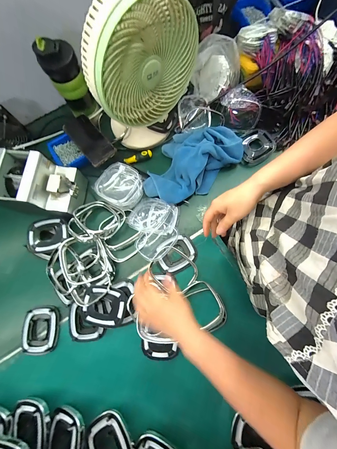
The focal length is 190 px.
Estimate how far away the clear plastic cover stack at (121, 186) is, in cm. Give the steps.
Endpoints: (103, 172), (139, 201)
Actual size ≈ 12.8 cm
Apparent size = √((139 - 103)² + (201 - 172)²) = 46 px
Depth = focal length · actual size / apparent size = 190 · 12.8 / 46 = 52.9 cm
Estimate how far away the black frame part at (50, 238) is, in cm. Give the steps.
Endpoints: (27, 236), (68, 236)
Actual size ≈ 11.3 cm
Apparent size = 68 - 27 = 41 px
Depth = focal length · actual size / apparent size = 190 · 11.3 / 41 = 52.4 cm
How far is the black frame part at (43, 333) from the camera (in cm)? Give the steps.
Endpoints: (40, 307), (40, 355)
Actual size ≈ 12.4 cm
Apparent size = 355 - 307 = 48 px
Depth = focal length · actual size / apparent size = 190 · 12.4 / 48 = 49.1 cm
